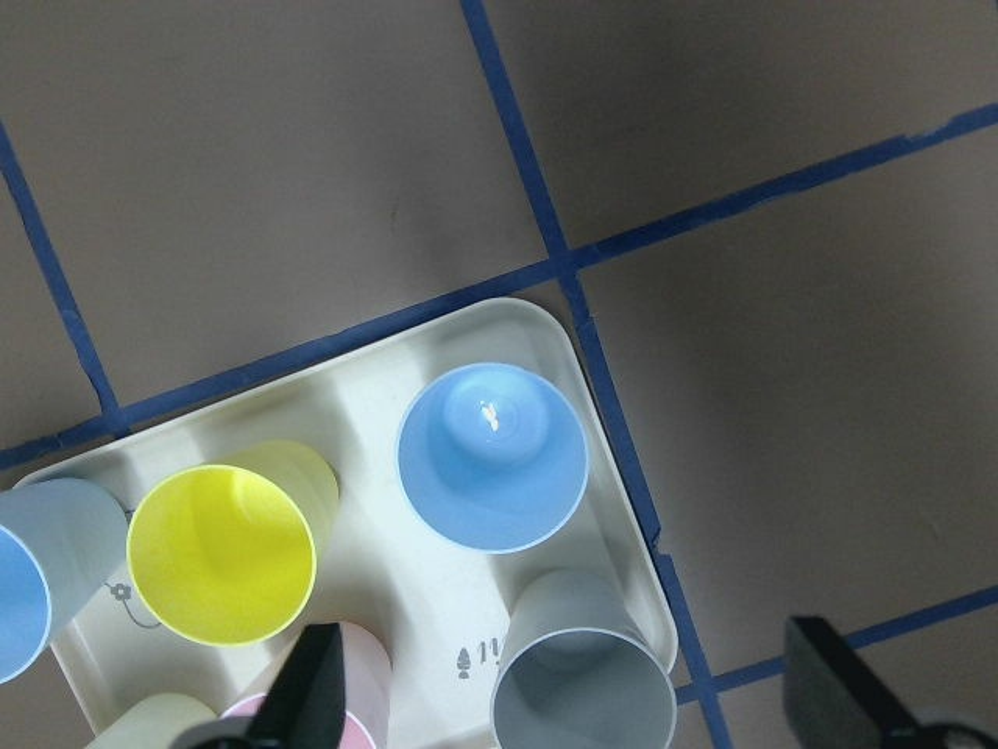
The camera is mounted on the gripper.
Q: In the wrist cam view, is the grey cup near 580,687 up or down from where the gripper points, and by how much, in metres? Format: JSON Use signs: + is down.
A: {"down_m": 0.111}
Q: Figure out whether the grey cup near 580,687 lies left or right of the hand. Format: JSON
A: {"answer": "right"}
Q: Is the IKEA cup near 491,456 to your left, gripper-wise? Format: JSON
A: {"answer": true}
Q: how far is the grey cup near 580,687 in front of gripper along the direction its pointing
I need it in metres. Format: JSON
A: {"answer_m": 0.176}
Q: I'm aiming for the yellow cup near 219,542: left or right from here? Format: JSON
A: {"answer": "left"}
Q: How much reach is still needed along the approach axis to get level with the IKEA cup near 491,456, in metres? Format: JSON
A: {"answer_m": 0.193}
Q: The yellow cup near 219,542 — how far ahead of the fingertips along the approach axis, in metres? Format: JSON
A: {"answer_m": 0.163}
